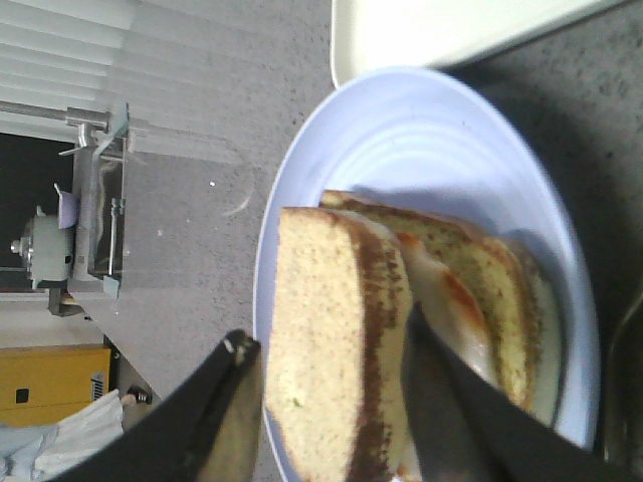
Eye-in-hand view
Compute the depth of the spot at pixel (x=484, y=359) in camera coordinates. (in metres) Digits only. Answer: 0.141
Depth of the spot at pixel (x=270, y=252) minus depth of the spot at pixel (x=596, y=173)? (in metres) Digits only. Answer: 0.165
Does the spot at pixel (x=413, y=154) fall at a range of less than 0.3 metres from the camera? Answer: Yes.
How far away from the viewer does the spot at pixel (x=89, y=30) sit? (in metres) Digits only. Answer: 0.904
